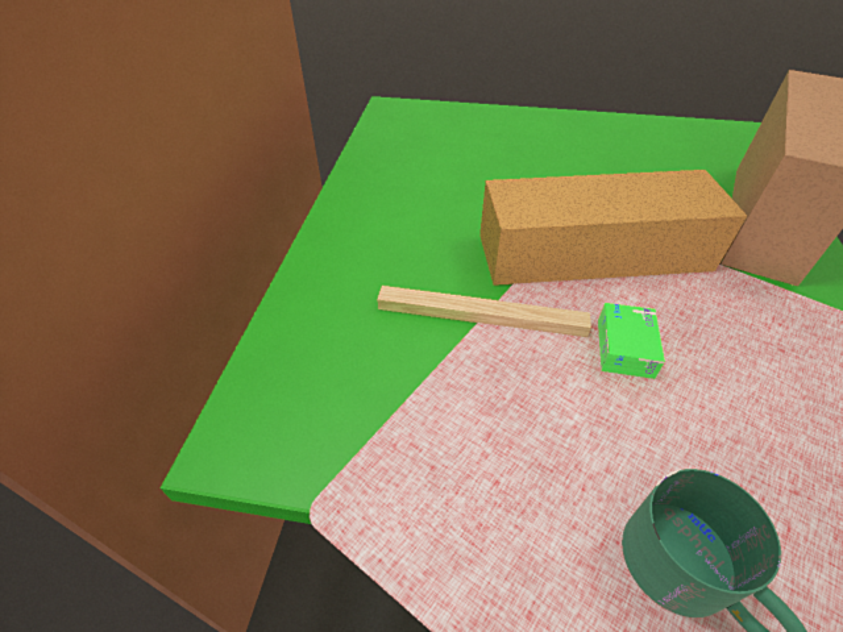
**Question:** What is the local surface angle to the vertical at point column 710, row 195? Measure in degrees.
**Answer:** 90 degrees

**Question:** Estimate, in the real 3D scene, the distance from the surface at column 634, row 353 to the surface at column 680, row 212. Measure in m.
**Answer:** 0.171 m

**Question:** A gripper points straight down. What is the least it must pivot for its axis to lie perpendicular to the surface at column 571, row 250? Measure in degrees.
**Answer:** 90 degrees

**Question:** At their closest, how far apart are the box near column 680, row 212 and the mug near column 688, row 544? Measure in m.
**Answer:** 0.253 m

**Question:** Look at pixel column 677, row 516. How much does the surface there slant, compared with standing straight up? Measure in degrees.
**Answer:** 89 degrees

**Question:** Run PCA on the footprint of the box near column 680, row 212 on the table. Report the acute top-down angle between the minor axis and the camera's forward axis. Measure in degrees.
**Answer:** 5 degrees

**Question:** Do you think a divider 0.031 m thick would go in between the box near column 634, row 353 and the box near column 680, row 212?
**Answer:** Yes

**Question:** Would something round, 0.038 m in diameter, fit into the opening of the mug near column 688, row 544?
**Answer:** Yes

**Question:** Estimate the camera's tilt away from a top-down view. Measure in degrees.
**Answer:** 43 degrees

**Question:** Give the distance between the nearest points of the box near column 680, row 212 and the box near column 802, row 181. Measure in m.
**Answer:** 0.015 m

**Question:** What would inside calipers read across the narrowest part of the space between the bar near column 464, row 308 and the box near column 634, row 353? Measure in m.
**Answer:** 0.011 m

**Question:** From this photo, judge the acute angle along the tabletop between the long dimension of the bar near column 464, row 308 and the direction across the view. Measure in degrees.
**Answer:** 11 degrees

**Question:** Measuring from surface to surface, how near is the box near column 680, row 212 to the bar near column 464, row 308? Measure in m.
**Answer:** 0.038 m

